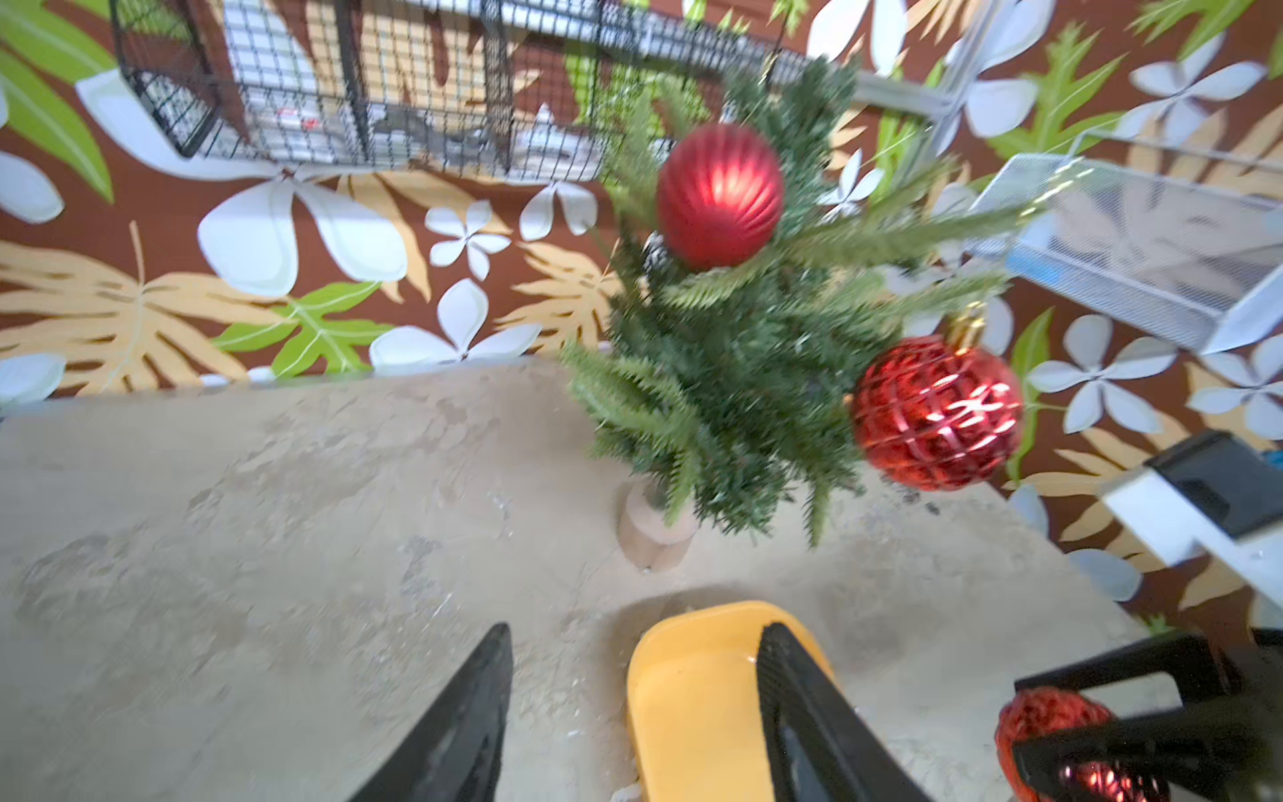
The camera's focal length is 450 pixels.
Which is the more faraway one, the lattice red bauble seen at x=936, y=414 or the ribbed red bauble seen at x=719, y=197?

ribbed red bauble

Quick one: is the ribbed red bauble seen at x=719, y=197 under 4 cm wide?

no

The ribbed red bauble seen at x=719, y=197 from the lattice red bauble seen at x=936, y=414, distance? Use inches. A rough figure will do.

4

